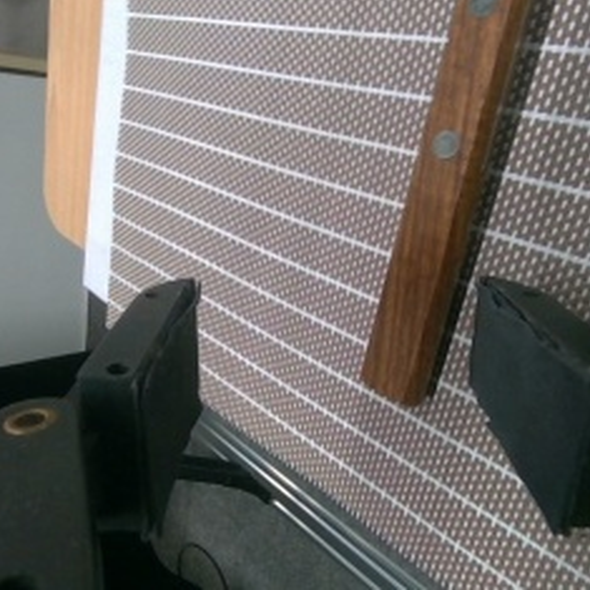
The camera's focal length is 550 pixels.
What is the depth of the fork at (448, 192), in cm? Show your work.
Real size ≈ 1.5 cm
Opposite edges: (411, 183), (481, 201)
Apparent size = sqrt((481 - 411)^2 + (201 - 183)^2) = 72 px
Depth = focal length * real size / apparent size = 550 * 1.5 / 72 = 11.5 cm
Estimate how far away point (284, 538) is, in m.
1.111
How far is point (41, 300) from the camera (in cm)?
126.0
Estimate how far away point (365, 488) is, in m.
0.154
